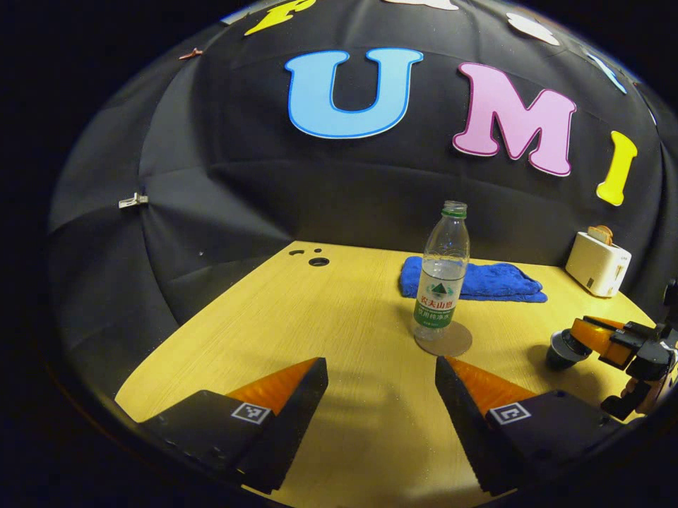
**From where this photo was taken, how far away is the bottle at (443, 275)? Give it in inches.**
10.3 in

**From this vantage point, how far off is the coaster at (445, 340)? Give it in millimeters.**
305 mm

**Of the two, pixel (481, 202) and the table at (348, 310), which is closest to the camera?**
The table at (348, 310)

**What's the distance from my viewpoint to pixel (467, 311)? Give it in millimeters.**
373 mm

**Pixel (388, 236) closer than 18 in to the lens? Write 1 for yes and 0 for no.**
0

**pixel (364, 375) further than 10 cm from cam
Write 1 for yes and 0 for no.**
1

